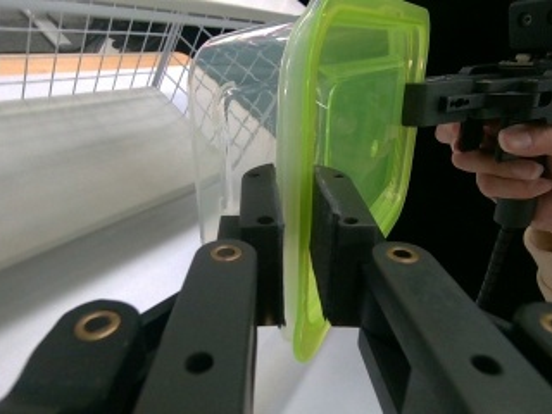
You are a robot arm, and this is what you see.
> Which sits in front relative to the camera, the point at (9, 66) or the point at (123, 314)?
the point at (123, 314)
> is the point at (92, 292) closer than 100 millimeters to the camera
nope
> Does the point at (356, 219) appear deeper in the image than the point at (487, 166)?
nope
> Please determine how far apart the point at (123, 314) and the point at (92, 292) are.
~251 millimeters
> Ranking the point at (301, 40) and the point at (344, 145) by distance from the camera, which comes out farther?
the point at (344, 145)
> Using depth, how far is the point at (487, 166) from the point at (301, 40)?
~217 millimeters
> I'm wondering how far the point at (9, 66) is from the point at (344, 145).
~363 millimeters
